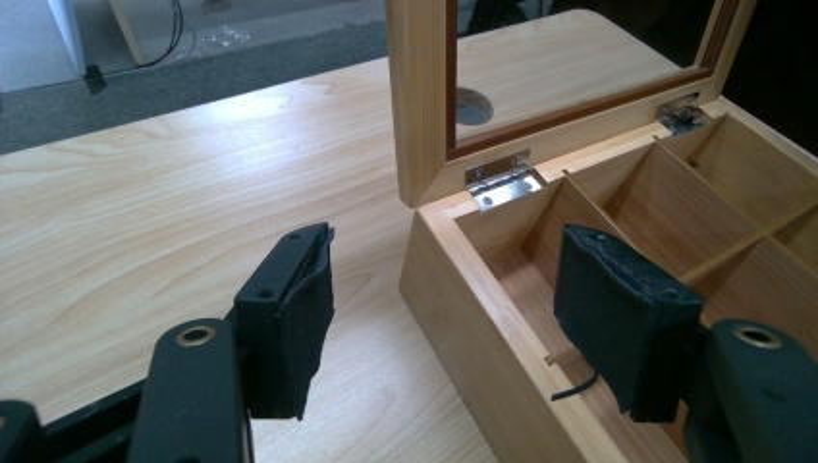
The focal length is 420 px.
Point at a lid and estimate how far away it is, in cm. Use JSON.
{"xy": [533, 87], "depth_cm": 37.1}
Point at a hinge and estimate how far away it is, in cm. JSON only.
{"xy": [500, 180], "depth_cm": 19.4}
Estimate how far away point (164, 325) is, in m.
0.211
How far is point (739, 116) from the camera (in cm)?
25.1
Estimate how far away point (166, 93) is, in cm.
127.4
